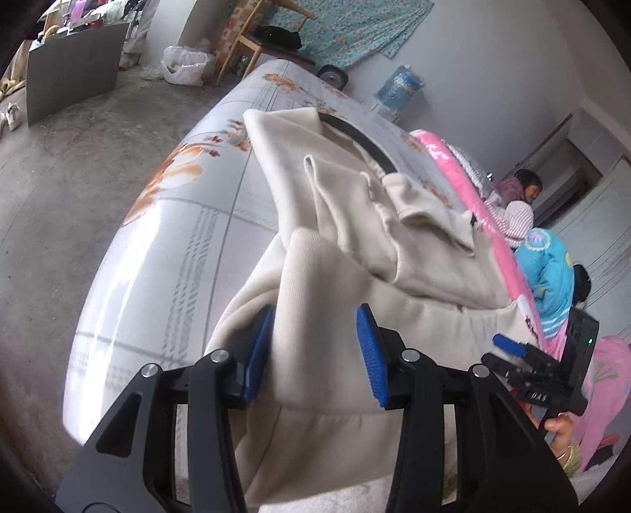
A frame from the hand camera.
**Question:** Which sits in front relative to the camera, the spot at (303,380) or the spot at (275,274)?
**Answer:** spot at (303,380)

**Question:** The spot at (174,354) — depth, in inches? Digits only.
**Answer:** 3.6

**Question:** Distance of the spot at (154,249) from the lens, in inches? Digits only.
**Answer:** 4.5

**Question:** Tell me the distance between the camera and the spot at (259,366). Report lengths in inches. Digits only.
**Answer:** 3.1

**Question:** Is the spot at (319,87) or is the spot at (178,175) the farther one from the camera?
**Answer:** spot at (319,87)

